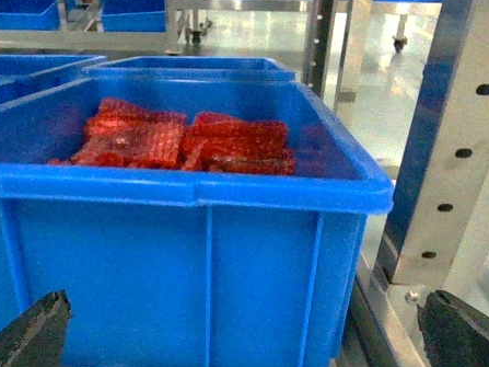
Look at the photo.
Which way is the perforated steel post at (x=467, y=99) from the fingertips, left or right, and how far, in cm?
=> Around 17.6 cm to the right.
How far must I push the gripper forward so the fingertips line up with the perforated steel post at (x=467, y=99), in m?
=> That'd be 0.233 m.
